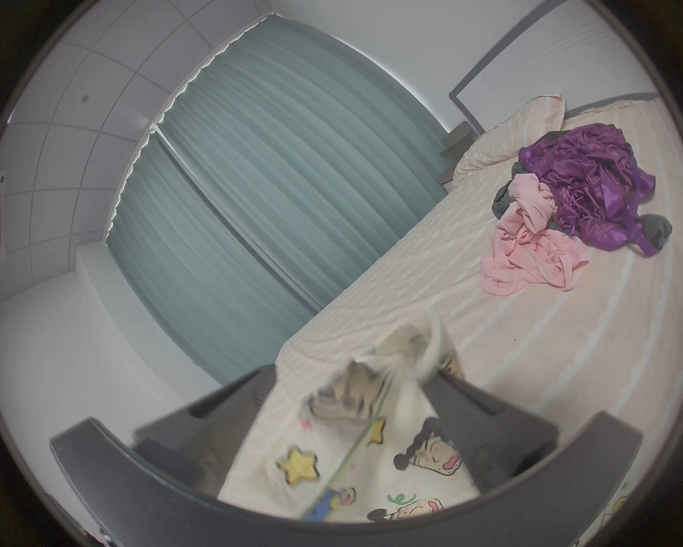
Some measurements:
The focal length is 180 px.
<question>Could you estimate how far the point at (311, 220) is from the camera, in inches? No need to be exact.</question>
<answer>Looks like 51 in.</answer>
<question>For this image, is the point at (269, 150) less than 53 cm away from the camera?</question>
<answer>no</answer>
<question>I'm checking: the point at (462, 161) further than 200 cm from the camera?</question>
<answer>no</answer>
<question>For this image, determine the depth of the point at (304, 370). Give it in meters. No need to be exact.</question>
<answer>The point at (304, 370) sits about 0.64 m away.</answer>
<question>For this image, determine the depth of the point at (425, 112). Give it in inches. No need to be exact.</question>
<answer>The point at (425, 112) sits about 44 in away.</answer>
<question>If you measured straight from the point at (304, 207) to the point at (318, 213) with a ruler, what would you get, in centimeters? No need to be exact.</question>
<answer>I'd say 11 cm.</answer>
